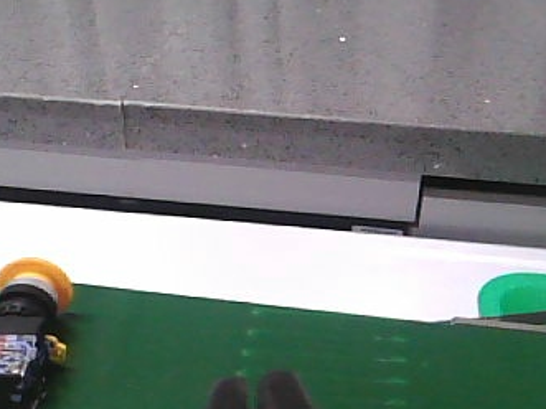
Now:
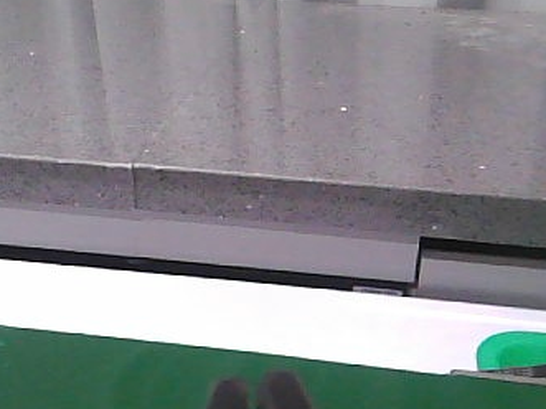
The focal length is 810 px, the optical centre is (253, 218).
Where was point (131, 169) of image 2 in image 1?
[120, 106]
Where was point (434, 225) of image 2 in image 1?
[436, 163]
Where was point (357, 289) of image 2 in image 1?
[356, 229]
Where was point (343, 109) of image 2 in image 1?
[343, 39]
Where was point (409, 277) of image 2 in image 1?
[410, 217]
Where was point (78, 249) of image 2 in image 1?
[69, 190]
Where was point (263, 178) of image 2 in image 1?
[258, 116]
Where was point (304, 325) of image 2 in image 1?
[301, 267]
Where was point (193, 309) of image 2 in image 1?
[188, 251]
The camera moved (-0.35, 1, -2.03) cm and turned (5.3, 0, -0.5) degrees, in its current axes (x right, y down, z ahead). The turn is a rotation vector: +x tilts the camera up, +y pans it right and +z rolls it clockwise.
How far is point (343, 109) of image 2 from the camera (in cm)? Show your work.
In image 1: (343, 39)
Lens distortion: small
Without the rotation = (343, 39) rotated by (-5.3, 0, 0.5) degrees = (343, 117)
Parallax in y = 117 − 109 = 8 px, too small to triangulate
Depth by eye ≈ 73.5 cm
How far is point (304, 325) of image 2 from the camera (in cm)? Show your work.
In image 1: (301, 267)
Lens distortion: small
Without the rotation = (301, 267) rotated by (-5.3, 0, 0.5) degrees = (301, 343)
Parallax in y = 343 − 325 = 18 px
Pixels from centre = 343 − 218 = 125 px
Depth = (focal length × move down − pixels from centre × move ahead) ÷ parallax = (810 × 1 − 125 × (-2.03)) ÷ 18 = (810 − (-253.75)) ÷ 18 = 1063.75 ÷ 18 = 59.1 cm
